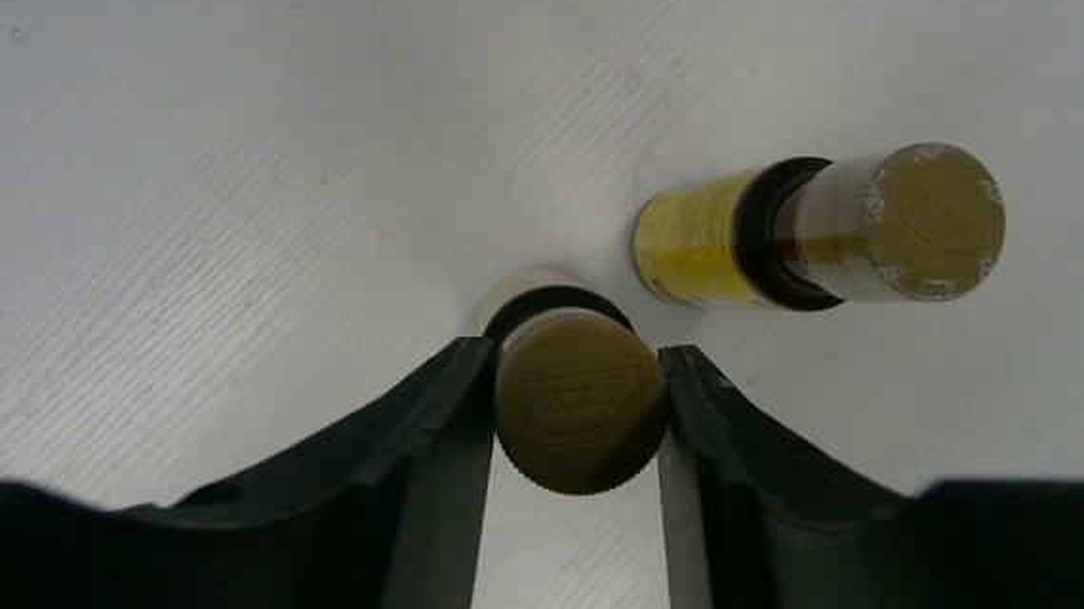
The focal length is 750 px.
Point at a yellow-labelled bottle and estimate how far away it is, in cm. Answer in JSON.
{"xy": [806, 233], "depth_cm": 14.2}
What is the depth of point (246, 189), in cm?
24.3
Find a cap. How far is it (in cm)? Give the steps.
Location: (582, 402)
Edge pixels: (582, 309), (582, 493)
Apparent span = 493 − 309 = 184 px
Real span ≈ 3.0 cm
Distance from the camera = focal length × real span / apparent span = 750 × 3.0 / 184 = 12.2 cm
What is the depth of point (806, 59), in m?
0.278
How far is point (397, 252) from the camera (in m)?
0.252
